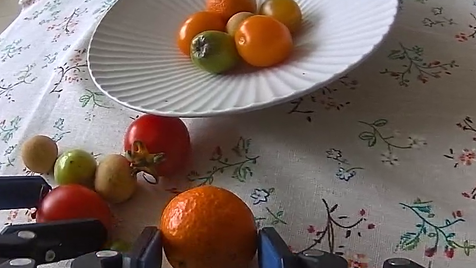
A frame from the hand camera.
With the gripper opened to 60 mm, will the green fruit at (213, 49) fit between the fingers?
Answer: Yep.
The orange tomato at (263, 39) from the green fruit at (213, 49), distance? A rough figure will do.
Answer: 31 mm.
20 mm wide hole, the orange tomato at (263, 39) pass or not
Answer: Nope.
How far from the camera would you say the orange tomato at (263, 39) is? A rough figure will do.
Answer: 227 mm.
